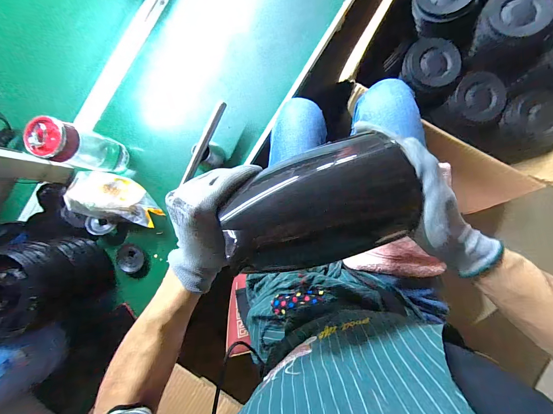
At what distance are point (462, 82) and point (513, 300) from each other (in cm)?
53.0

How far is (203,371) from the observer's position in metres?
0.677

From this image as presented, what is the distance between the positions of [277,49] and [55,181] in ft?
1.820

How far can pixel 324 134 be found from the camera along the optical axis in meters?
0.524

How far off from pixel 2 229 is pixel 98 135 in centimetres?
27.9

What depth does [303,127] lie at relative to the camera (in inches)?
19.58

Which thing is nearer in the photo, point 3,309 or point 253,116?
point 3,309

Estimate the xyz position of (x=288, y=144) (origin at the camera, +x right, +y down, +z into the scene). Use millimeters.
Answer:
(21, -114, 498)

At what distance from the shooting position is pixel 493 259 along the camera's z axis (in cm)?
26.8

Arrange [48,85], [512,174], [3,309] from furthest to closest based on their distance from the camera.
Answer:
1. [48,85]
2. [512,174]
3. [3,309]

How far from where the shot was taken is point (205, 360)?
2.248ft

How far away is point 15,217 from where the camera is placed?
0.589m

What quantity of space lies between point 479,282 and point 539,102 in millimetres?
538

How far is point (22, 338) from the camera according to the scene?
0.470 meters

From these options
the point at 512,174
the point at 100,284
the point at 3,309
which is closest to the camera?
the point at 3,309

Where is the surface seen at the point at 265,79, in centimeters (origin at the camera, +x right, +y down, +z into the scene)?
(-2.3, -27.1, 58.5)

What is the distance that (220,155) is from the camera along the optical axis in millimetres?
564

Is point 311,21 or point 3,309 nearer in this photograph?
point 3,309

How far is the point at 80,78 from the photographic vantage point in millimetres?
831

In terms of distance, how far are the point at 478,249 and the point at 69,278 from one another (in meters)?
0.659

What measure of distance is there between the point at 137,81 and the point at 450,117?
27.68 inches

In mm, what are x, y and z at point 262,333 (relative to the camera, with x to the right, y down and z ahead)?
(-24, 211, 460)

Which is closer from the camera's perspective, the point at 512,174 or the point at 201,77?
the point at 512,174
